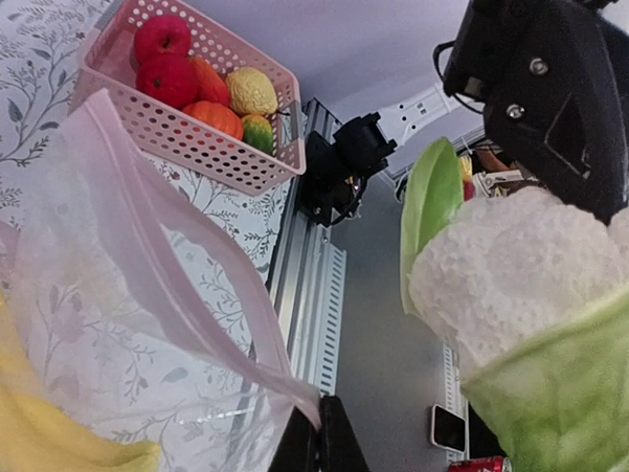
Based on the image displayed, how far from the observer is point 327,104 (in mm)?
739

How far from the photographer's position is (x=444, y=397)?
63.3 centimetres

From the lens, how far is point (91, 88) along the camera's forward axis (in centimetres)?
27.3

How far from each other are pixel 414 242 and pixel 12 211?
0.323 meters

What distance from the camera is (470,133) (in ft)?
2.408

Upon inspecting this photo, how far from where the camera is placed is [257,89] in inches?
18.34

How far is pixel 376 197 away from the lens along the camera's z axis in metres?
0.741

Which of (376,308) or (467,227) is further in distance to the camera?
(376,308)

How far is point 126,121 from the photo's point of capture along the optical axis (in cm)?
32.1

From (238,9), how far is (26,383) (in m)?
0.663

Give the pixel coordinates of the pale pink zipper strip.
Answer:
[184,265]

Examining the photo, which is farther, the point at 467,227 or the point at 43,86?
the point at 43,86

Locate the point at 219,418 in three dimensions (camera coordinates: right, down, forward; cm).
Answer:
(-9.3, 17.8, 31.1)

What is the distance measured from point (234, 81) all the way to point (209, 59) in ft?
0.204

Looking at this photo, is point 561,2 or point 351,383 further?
point 351,383

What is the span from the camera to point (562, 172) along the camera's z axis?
94 mm

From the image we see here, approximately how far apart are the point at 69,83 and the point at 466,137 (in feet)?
2.482

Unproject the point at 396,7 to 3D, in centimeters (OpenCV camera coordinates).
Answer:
(15.0, -42.0, 55.5)
